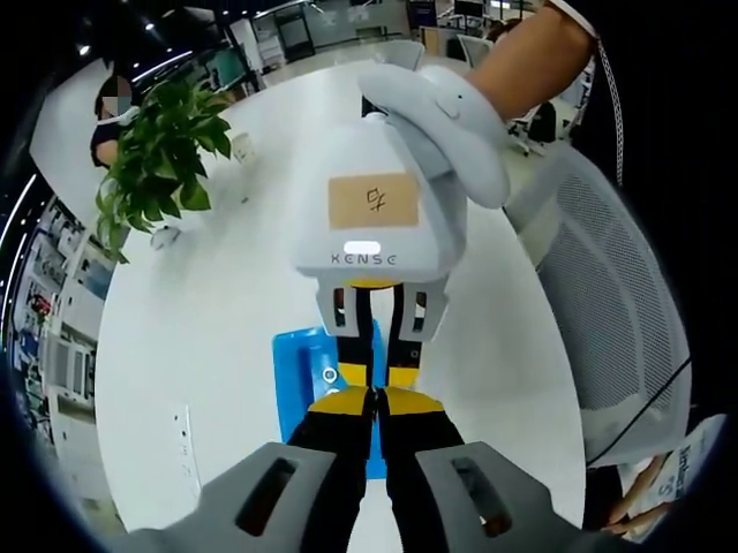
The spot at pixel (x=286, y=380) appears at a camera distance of 244 mm.
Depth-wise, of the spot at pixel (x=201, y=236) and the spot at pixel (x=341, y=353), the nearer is the spot at pixel (x=341, y=353).
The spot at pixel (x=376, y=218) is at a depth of 66 mm.
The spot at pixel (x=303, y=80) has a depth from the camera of 969 mm.
